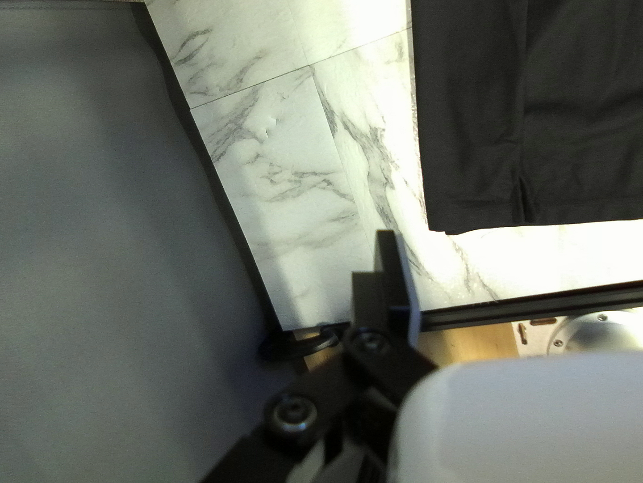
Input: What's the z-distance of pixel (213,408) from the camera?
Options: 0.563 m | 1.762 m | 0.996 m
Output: 0.563 m
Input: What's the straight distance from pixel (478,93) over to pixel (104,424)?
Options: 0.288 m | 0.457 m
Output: 0.457 m
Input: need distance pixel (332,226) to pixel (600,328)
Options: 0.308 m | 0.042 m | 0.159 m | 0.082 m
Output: 0.308 m
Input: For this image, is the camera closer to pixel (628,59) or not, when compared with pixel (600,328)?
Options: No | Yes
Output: Yes
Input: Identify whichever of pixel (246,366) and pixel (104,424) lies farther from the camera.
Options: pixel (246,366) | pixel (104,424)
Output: pixel (246,366)
